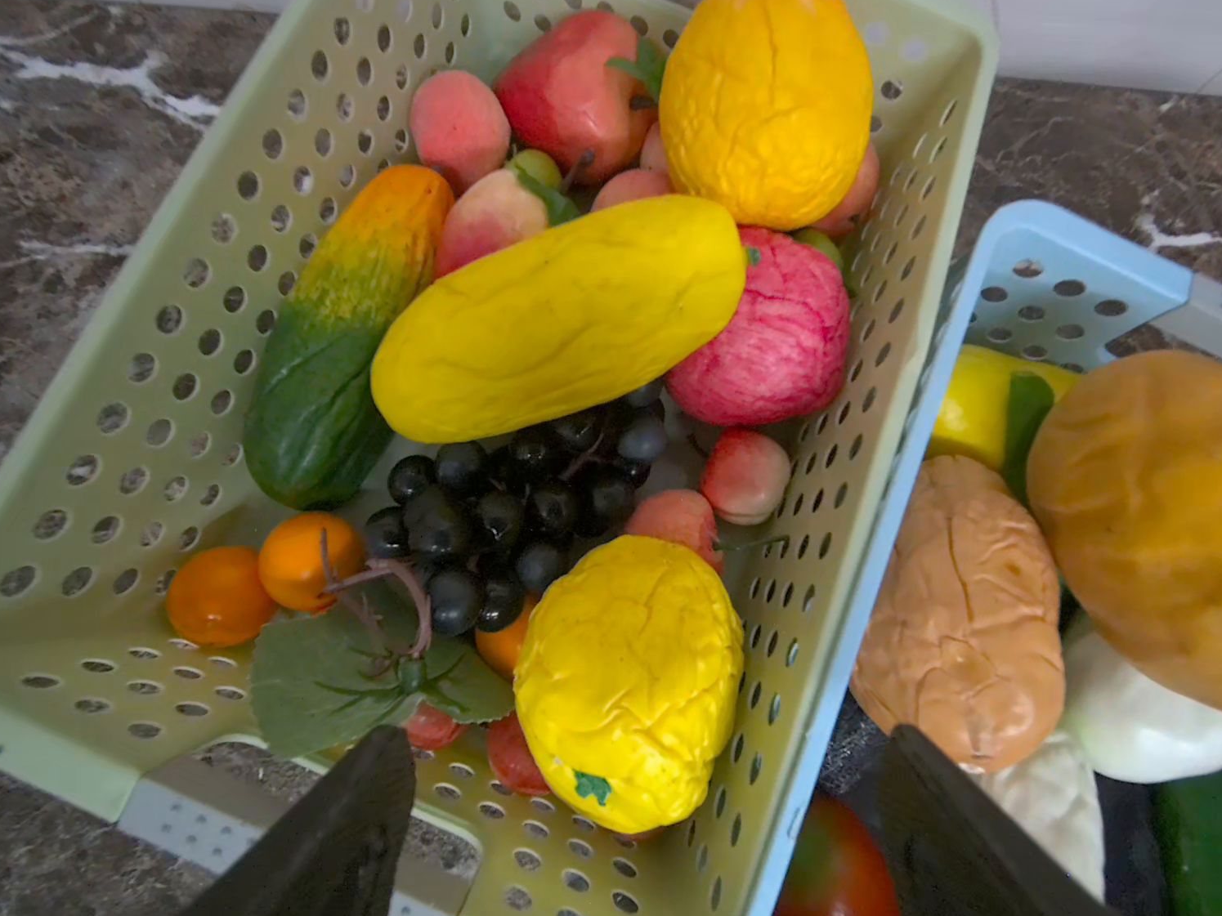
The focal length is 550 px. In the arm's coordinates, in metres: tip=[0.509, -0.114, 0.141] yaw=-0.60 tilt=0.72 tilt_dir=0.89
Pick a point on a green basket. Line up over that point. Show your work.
Green basket: pixel (78, 466)
Spot straight below the gripper: (627, 717)
Gap right in the picture ≈ -0.152 m
Gap up in the picture ≈ 0.062 m
Picture right, in the arm's axes = (cos(yaw), sin(yaw)) = (cos(-0.60), sin(-0.60)) = (0.825, -0.565)
Picture up, in the arm's axes = (-sin(yaw), cos(yaw)) = (0.565, 0.825)
Move = gap right × picture right + gap up × picture up = -0.152 × (0.825, -0.565) + 0.062 × (0.565, 0.825) = (-0.090, 0.137) m
New position = tip + move = (0.509, -0.114) + (-0.090, 0.137) = (0.419, 0.023) m
Length of the move = √((-0.090)² + 0.137²) = 0.164 m
Lined up before moving (within 0.02 m)? 0.164 ≥ 0.02, so no
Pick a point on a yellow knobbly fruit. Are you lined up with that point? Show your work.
Yellow knobbly fruit: pixel (630, 678)
Spot straight below the gripper: (627, 717)
Gap right in the picture ≈ 0.001 m
Gap up in the picture ≈ 0.009 m
Picture right, in the arm's axes = (cos(yaw), sin(yaw)) = (cos(-0.60), sin(-0.60)) = (0.825, -0.565)
Picture up, in the arm's axes = (-sin(yaw), cos(yaw)) = (0.565, 0.825)
Move = gap right × picture right + gap up × picture up = 0.001 × (0.825, -0.565) + 0.009 × (0.565, 0.825) = (0.006, 0.007) m
New position = tip + move = (0.509, -0.114) + (0.006, 0.007) = (0.515, -0.107) m
Length of the move = √(0.006² + 0.007²) = 0.009 m
Lined up (within 0.02 m)? 0.009 < 0.02, so yes
